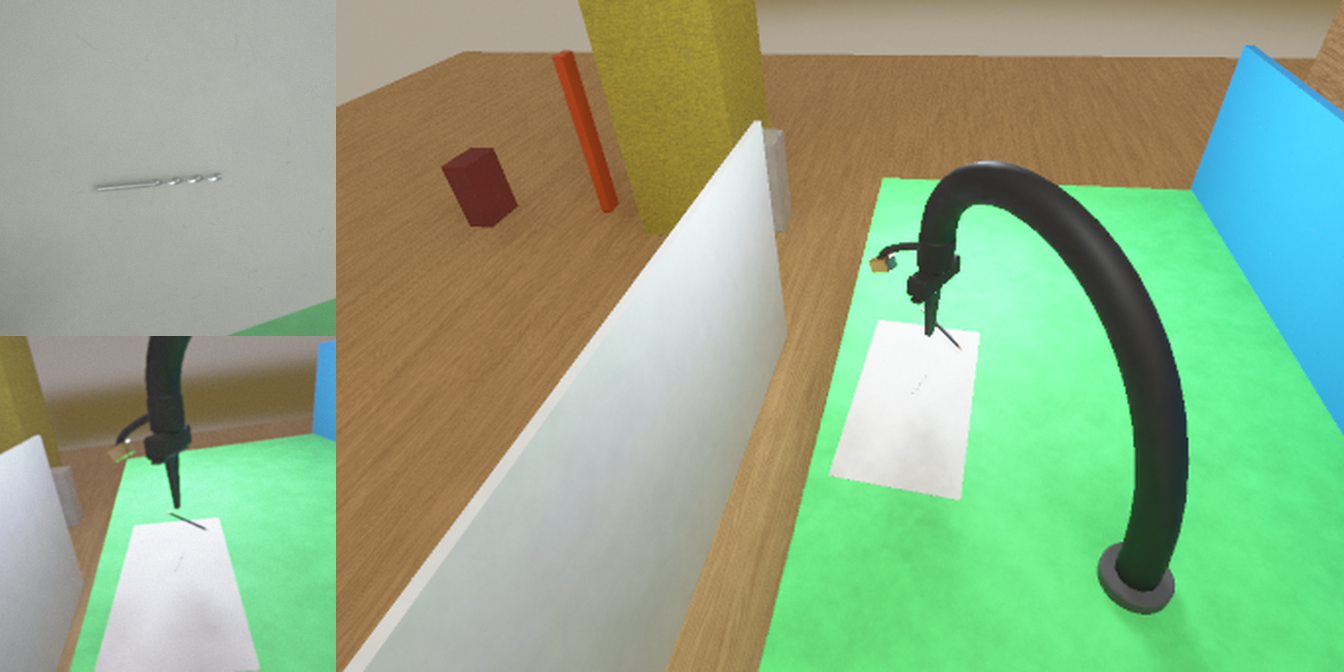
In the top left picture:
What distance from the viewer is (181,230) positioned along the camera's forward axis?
0.228 metres

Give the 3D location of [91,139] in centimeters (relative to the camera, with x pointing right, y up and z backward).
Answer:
(-3.3, 1.2, -21.2)

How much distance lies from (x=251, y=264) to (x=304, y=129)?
0.232 ft

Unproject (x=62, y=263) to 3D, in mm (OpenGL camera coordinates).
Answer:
(-51, -47, -240)

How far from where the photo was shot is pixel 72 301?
24.9cm

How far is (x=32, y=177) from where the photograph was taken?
8.73 inches

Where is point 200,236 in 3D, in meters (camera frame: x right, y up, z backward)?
(0.015, -0.032, -0.229)

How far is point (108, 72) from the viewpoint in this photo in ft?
0.656

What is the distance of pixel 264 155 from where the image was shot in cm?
21.0

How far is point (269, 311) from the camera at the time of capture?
24.4 cm

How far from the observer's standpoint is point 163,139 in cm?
21.0

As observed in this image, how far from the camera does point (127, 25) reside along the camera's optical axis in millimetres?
192

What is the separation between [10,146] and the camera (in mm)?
216
